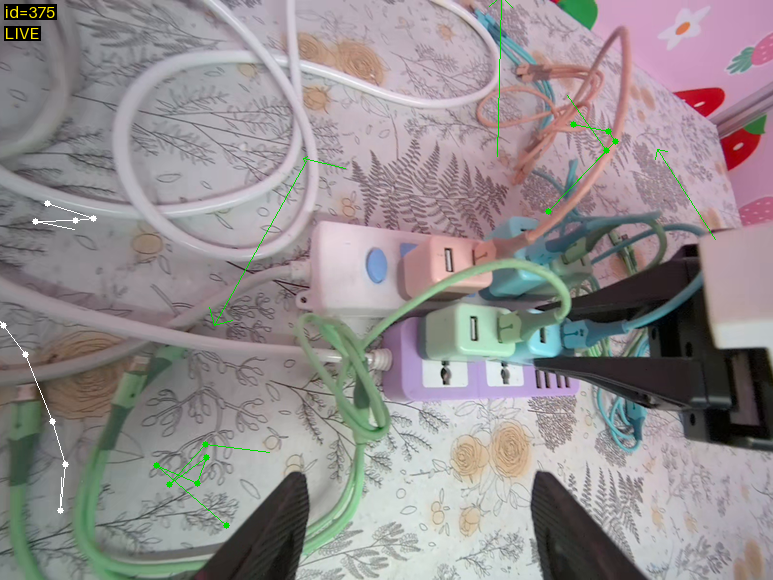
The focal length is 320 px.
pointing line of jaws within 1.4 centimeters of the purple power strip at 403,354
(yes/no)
no
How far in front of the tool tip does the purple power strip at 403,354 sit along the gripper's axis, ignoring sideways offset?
10.2 centimeters
